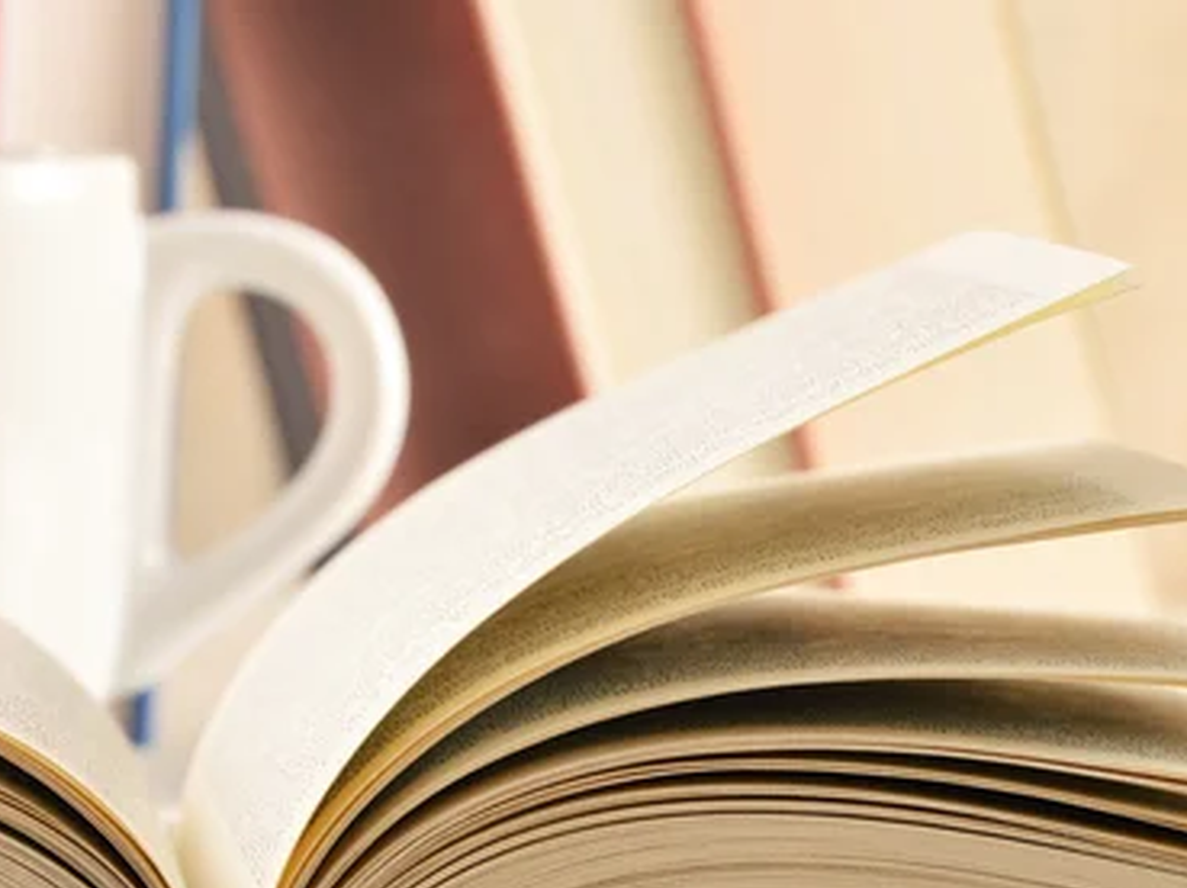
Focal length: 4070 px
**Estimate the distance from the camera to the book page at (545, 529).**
Approx. 40.2 cm

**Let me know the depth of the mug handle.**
Approx. 59.4 cm

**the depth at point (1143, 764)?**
Approx. 39.6 cm

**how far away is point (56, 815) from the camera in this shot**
Approx. 39.9 cm

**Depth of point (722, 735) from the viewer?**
Approx. 39.9 cm

